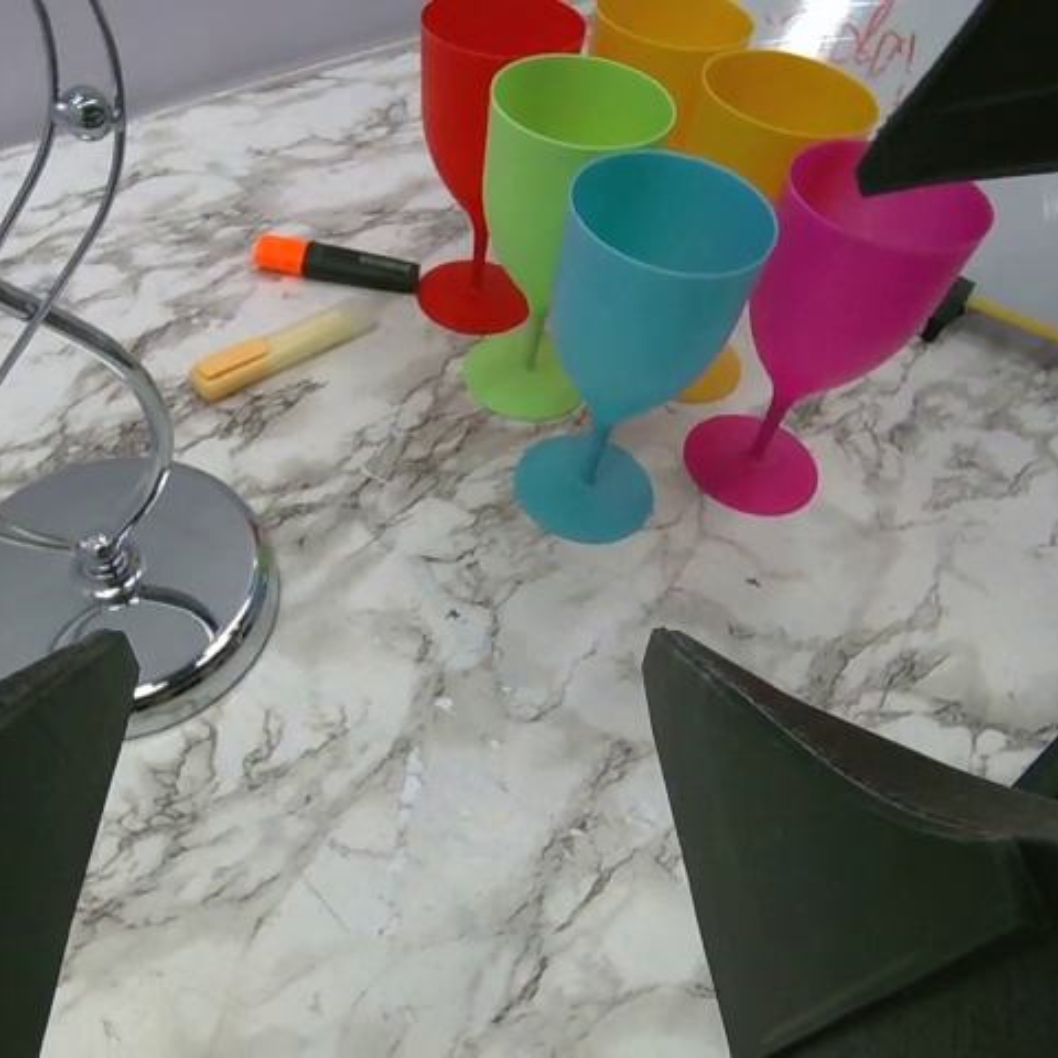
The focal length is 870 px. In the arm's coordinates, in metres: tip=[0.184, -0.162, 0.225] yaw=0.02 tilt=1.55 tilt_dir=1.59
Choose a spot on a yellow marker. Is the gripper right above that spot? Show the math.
Yellow marker: at (252, 362)
Where the gripper would land: (371, 958)
Error right in the image ≈ -0.078 m
Error up in the image ≈ 0.305 m
Image right, in the arm's axes = (cos(yaw), sin(yaw)) = (cos(0.02), sin(0.02)) = (1.000, 0.020)
Image up, in the arm's axes = (-sin(yaw), cos(yaw)) = (-0.020, 1.000)
Move = error right × image right + error up × image up = -0.078 × (1.000, 0.020) + 0.305 × (-0.020, 1.000) = (-0.084, 0.303) m
New position = tip + move = (0.184, -0.162) + (-0.084, 0.303) = (0.100, 0.141) m
Length of the move = √((-0.084)² + 0.303²) = 0.314 m
Lined up (within 0.02 m)? 0.314 ≥ 0.02, so no
